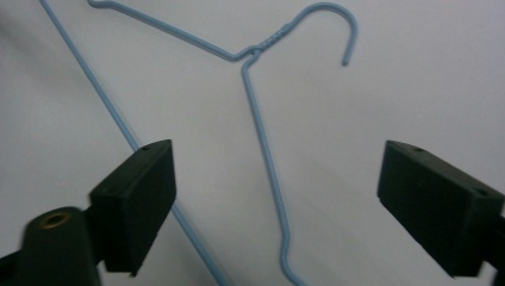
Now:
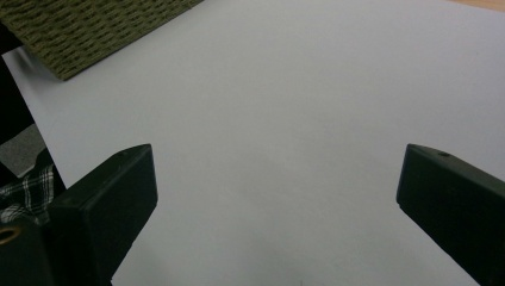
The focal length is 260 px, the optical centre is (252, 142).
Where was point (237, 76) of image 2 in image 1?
[150, 38]
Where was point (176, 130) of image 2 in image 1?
[57, 130]
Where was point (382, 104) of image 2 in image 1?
[350, 101]
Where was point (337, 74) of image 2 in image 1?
[294, 45]
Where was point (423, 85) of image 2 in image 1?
[405, 73]
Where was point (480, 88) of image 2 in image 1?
[475, 85]
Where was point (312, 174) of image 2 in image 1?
[248, 211]
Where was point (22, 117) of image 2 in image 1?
out of view
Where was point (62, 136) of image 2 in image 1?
out of view
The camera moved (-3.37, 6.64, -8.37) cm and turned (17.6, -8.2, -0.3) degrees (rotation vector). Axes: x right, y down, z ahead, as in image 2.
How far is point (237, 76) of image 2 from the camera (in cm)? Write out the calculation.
In image 1: (150, 38)
Lens distortion: small
Corrected for the turn = (150, 38) rotated by (-17.6, 8.2, 0.3) degrees = (197, 125)
Shift in y = 125 - 76 = 49 px
Pixels from centre = 125 - 142 = -17 px
Depth = (focal length * move down - pixels from centre * move ahead) / shift = (260 * 6.64 - (-17) * (-8.37)) / 49 = (1726.4 - 142.29) / 49 = 1584.11 / 49 = 32.3 cm
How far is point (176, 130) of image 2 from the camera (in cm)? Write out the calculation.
In image 1: (57, 130)
Lens distortion: small
Corrected for the turn = (57, 130) rotated by (-17.6, 8.2, 0.3) degrees = (105, 208)
Shift in y = 208 - 130 = 78 px
Pixels from centre = 208 - 142 = 66 px
Depth = (focal length * move down - pixels from centre * move ahead) / shift = (260 * 6.64 - 66 * (-8.37)) / 78 = (1726.4 - (-552.42)) / 78 = 2278.82 / 78 = 29.2 cm
